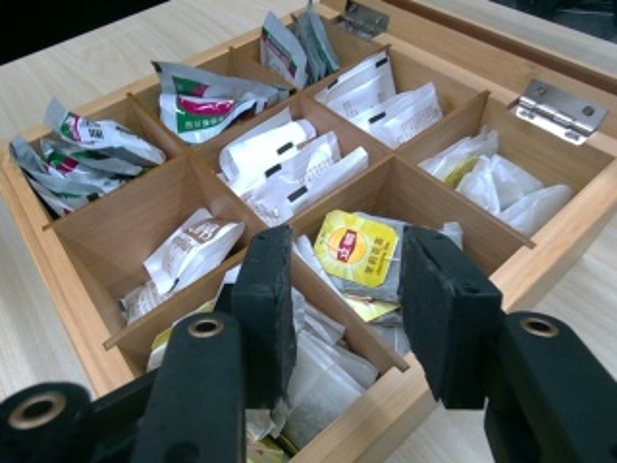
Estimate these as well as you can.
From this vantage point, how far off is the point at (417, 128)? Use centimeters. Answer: 23.3
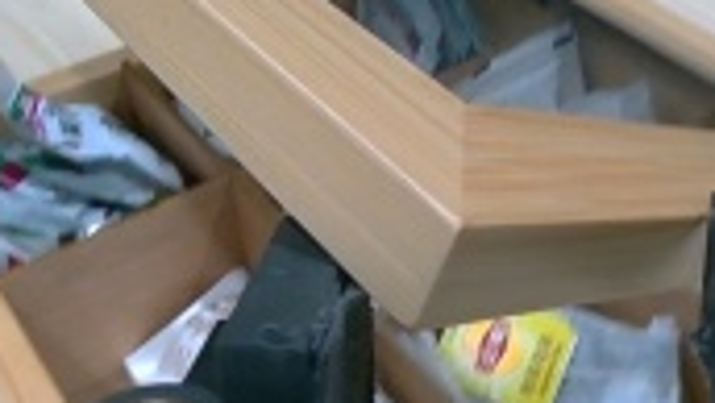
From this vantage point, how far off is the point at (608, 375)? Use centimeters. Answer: 22.3
